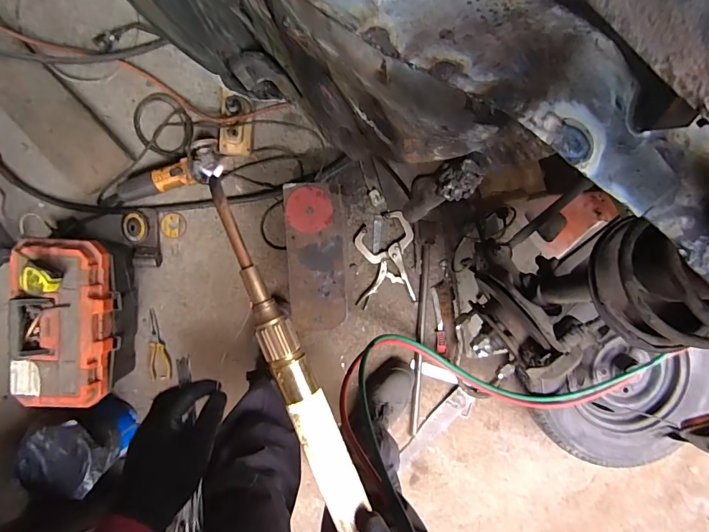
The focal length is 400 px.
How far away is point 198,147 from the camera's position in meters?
1.09

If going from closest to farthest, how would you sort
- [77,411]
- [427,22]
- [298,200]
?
[427,22], [298,200], [77,411]

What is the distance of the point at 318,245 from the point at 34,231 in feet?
2.75

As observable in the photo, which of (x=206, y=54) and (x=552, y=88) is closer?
(x=552, y=88)

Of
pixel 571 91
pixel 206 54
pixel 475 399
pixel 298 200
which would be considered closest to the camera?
pixel 571 91

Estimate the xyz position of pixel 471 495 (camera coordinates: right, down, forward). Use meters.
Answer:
(0.369, 0.713, 1.243)

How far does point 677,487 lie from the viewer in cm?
127.3

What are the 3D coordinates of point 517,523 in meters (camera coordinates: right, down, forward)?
(0.520, 0.819, 1.260)

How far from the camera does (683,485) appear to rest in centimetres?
127.1

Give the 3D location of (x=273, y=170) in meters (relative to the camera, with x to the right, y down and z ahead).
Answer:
(-0.224, -0.269, 1.148)

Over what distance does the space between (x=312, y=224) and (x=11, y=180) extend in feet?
2.98

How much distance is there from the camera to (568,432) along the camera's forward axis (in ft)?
3.48

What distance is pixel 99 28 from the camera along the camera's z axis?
1.13 metres

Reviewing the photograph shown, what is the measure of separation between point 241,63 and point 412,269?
764 mm

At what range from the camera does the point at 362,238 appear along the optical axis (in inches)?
45.17

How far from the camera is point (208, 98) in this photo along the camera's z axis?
3.692 ft

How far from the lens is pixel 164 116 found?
113.8 cm

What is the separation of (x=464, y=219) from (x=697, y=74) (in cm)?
93.8

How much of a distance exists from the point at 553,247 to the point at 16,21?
5.199 ft

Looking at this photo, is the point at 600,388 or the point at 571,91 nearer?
the point at 571,91

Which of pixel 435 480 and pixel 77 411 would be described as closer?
pixel 77 411

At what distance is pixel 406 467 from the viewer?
1226 mm

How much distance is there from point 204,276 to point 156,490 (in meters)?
0.77
